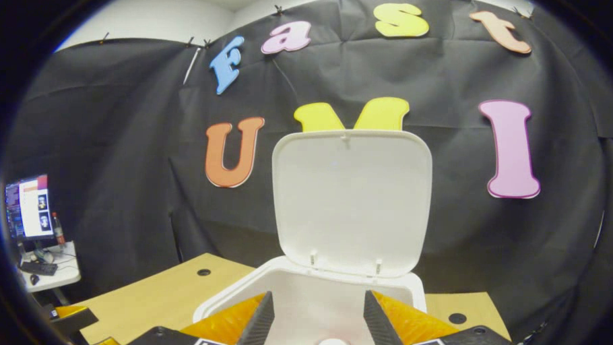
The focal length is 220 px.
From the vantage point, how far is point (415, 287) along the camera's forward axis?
0.602ft

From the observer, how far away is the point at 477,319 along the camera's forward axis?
0.290 metres

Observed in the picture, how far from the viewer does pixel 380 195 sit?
0.224m

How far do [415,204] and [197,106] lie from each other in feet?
3.486

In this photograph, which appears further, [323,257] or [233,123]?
[233,123]

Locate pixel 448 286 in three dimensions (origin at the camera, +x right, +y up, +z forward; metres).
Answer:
(0.419, -0.364, 0.441)

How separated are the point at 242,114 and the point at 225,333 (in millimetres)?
835

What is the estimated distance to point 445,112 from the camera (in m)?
0.470

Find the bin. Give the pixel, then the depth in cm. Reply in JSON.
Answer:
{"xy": [238, 292], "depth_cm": 19.8}

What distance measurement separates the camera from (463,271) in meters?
0.421

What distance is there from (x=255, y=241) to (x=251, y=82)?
70.9 cm

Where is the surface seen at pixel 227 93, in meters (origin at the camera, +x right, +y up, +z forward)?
(-0.349, 0.403, 0.852)

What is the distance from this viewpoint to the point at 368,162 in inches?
8.94

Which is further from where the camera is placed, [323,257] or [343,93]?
[343,93]

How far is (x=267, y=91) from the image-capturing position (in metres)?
0.753

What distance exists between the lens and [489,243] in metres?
0.383

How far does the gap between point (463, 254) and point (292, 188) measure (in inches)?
20.01

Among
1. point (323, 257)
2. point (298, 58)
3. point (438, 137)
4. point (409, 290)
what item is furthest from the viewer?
point (298, 58)
